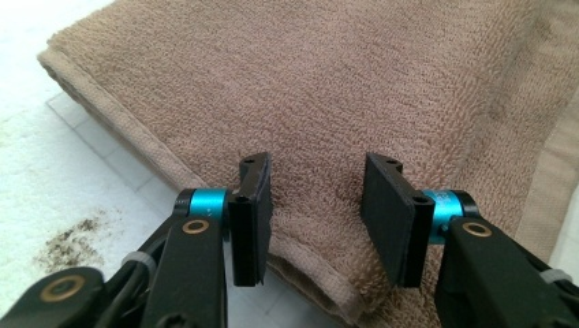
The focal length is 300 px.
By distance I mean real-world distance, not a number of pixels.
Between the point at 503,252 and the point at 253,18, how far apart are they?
14.4 centimetres

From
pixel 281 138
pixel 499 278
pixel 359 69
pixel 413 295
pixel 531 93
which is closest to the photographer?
pixel 499 278

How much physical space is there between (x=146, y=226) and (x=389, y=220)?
0.09 meters

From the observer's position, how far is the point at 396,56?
142 millimetres

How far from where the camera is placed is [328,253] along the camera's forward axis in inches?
3.46

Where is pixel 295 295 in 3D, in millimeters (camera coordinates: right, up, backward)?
(2, -41, -92)

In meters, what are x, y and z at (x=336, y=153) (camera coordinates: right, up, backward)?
(0.017, 0.003, -0.106)

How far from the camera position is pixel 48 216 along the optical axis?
4.47 inches

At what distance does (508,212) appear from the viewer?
106 millimetres

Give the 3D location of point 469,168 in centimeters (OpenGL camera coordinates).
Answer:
(7.4, -0.2, -12.1)

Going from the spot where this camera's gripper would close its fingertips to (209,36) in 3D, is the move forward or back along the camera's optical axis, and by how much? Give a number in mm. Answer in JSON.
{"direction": "forward", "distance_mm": 26}

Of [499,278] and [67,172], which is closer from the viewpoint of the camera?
[499,278]

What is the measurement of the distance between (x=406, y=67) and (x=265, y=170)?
0.301ft

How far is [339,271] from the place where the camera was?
8.4 centimetres

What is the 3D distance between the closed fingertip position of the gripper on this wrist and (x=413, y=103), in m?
0.05

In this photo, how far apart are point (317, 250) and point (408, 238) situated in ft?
0.09

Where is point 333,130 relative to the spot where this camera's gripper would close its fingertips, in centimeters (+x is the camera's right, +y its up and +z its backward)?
(0.7, 1.9, 0.0)

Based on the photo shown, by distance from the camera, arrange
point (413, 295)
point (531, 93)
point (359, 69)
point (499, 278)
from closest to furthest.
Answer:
point (499, 278) < point (413, 295) < point (359, 69) < point (531, 93)

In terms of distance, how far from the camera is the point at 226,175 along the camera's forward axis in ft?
0.33

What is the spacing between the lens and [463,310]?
0.06 metres

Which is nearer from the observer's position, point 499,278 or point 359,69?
point 499,278

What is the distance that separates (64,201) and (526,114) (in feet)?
0.70

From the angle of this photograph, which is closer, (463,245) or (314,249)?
(463,245)

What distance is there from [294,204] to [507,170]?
0.09 m

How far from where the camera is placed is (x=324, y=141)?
0.11 meters

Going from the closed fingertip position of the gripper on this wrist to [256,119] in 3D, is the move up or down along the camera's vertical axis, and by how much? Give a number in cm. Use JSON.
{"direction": "up", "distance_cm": 2.3}

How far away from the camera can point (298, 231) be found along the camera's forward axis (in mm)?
91
